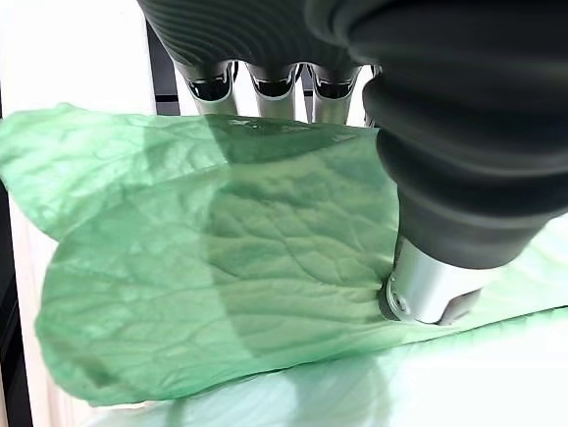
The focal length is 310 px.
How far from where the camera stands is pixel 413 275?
7.9 centimetres

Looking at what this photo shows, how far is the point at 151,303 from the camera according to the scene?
10.4 centimetres

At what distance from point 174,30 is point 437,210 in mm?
74

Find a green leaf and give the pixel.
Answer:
(207, 270)

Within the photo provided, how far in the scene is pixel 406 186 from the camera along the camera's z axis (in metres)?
0.063

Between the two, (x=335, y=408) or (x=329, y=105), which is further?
(x=329, y=105)

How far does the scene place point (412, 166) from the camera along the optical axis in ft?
0.202

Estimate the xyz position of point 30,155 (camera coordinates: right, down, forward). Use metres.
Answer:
(-0.088, -0.020, 0.114)

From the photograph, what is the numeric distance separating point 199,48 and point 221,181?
0.041m

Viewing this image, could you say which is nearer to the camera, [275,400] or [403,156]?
[403,156]

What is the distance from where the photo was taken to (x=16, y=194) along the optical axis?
0.113 m

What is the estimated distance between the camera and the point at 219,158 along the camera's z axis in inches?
4.42

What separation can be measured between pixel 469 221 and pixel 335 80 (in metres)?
0.076

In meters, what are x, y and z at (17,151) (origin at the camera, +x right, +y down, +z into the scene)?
(-0.093, -0.021, 0.114)

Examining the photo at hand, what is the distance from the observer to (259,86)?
118 millimetres

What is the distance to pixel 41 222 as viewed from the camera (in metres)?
0.111

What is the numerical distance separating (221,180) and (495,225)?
0.083 metres

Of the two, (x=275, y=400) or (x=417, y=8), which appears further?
(x=275, y=400)
